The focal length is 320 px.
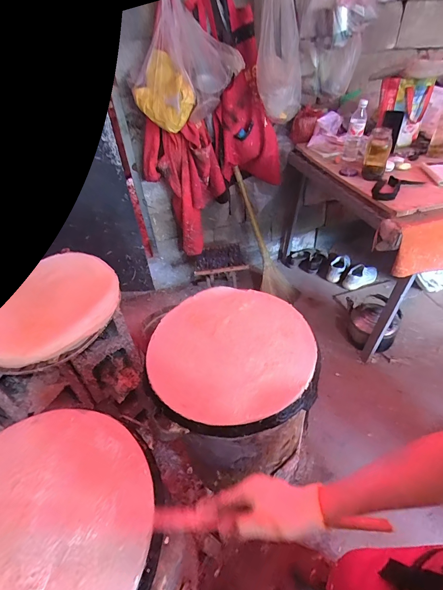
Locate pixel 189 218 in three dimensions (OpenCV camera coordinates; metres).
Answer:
(-0.178, -0.422, 1.762)

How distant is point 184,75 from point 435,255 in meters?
1.156

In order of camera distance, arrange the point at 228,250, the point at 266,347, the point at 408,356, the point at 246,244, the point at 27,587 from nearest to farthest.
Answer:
the point at 27,587 → the point at 266,347 → the point at 408,356 → the point at 228,250 → the point at 246,244

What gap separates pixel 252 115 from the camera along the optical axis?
4.737 ft

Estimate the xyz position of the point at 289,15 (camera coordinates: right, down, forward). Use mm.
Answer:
(240, -991, 1134)

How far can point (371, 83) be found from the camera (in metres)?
1.470

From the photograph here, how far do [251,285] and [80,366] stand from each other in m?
1.393

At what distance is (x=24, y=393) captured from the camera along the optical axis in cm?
92.2

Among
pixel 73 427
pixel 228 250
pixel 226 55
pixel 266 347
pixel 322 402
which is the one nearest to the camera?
pixel 73 427

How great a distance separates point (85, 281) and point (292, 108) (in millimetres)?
1148

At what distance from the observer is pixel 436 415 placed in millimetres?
1431

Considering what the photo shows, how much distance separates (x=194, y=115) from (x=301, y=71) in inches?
18.42

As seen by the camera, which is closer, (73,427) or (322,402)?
(73,427)

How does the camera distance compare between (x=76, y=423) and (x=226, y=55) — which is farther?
(x=226, y=55)

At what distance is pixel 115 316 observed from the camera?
101.0 centimetres

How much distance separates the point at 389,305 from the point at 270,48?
4.010 feet

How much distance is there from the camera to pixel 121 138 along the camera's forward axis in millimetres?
1543

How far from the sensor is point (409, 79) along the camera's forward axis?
1326mm

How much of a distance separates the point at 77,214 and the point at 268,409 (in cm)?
129.8

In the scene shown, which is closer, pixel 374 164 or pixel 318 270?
pixel 374 164

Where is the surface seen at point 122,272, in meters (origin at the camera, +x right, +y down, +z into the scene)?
(-0.534, -0.121, 1.728)

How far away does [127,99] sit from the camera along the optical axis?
140.4 centimetres

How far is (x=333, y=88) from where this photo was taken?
1.363 meters
